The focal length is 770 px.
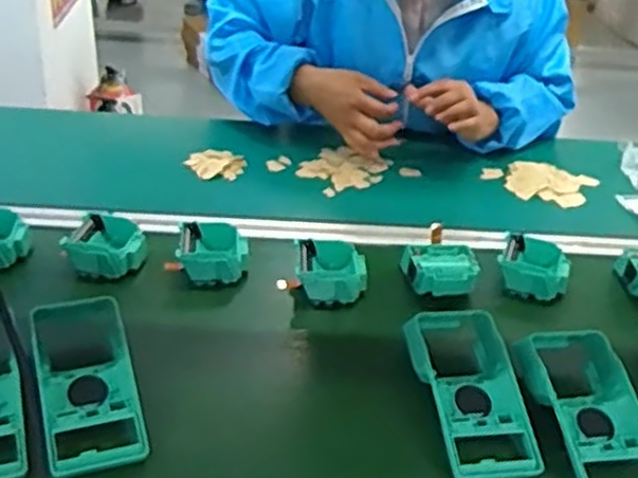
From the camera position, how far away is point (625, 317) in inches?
35.17

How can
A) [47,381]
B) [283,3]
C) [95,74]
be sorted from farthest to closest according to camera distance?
[95,74] > [283,3] > [47,381]

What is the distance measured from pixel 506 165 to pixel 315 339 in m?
0.51

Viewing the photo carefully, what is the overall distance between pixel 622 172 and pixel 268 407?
2.395ft

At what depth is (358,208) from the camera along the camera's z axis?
41.26 inches

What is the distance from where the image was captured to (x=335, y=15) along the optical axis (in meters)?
1.18

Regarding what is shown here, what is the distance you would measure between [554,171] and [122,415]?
763 mm

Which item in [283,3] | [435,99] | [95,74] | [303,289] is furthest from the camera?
[95,74]

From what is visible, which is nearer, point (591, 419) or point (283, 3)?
point (591, 419)

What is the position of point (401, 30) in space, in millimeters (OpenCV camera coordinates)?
(122, -310, 1146)

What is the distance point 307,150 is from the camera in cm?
117.7

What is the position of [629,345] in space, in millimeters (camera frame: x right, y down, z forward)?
(340, 117, 853)

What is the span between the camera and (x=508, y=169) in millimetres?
1153

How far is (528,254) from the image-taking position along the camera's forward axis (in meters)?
0.93

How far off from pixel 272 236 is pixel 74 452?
0.40 m

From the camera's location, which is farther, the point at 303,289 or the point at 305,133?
the point at 305,133

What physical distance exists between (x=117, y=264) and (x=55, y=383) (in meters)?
0.20

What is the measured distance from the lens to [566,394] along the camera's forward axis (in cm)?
77.0

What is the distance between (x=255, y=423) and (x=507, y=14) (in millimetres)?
760

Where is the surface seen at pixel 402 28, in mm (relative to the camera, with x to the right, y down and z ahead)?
(124, -313, 1146)

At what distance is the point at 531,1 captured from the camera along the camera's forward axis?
1.16 m

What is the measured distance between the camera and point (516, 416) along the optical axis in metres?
0.70
